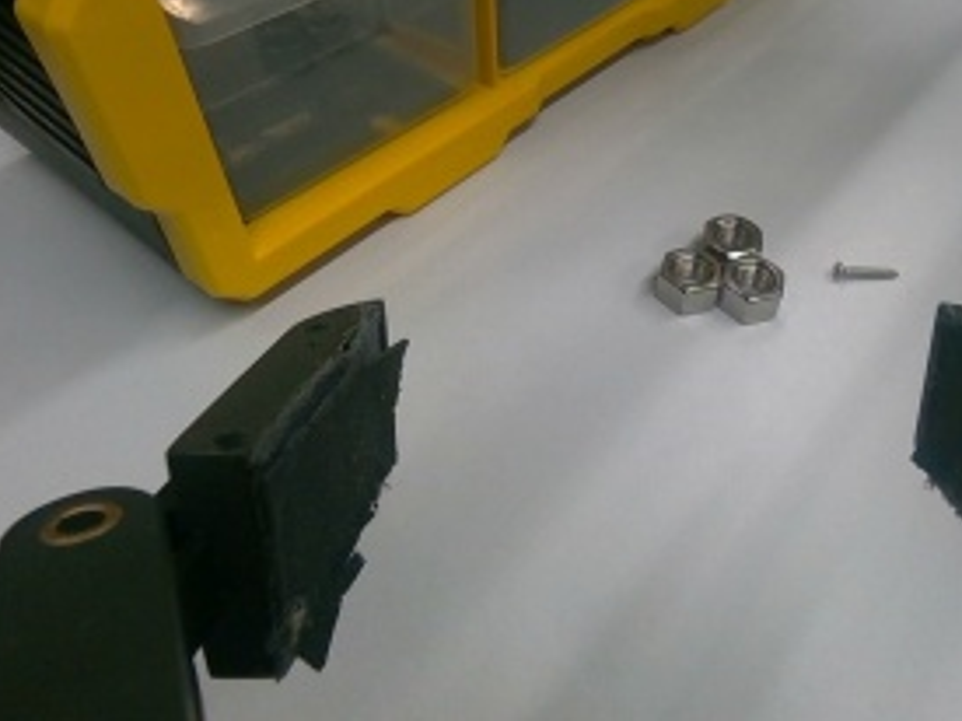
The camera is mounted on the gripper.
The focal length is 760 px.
Operator: If a pan meant to centre the small screw at x=844, y=274 went the wrong way, which edge of the view would the small screw at x=844, y=274 drift toward, right or left?
A) right
B) left
Robot: A)
Operator: If air were blown at the small screw at x=844, y=274 from the photo's middle outward, which way would the small screw at x=844, y=274 be pushed, left or right?
A) left
B) right
Robot: B)
Operator: Cutting the print down the middle and keeping only the left piece, would you still have most of the nut at x=753, y=274?
A) no
B) yes
Robot: A)
Operator: Suppose the nut at x=753, y=274 and a cup placed at the exact middle of the image trade positions. Which way does the nut at x=753, y=274 travel, left or right?
A) right
B) left
Robot: B)
